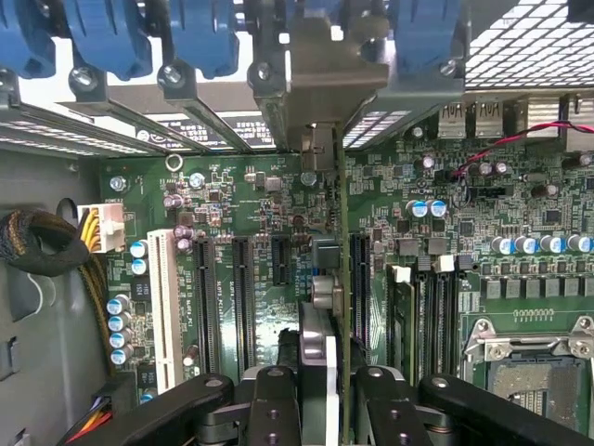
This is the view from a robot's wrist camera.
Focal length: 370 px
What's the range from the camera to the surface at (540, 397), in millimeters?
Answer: 199 millimeters
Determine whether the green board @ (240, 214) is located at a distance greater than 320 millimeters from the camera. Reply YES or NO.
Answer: NO
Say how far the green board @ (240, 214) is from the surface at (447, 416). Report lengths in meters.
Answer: 0.132 meters
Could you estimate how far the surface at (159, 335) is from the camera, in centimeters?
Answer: 18.6 centimeters
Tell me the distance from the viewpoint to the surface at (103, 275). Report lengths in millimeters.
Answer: 193 millimeters
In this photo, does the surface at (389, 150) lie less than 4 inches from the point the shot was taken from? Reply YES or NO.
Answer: NO
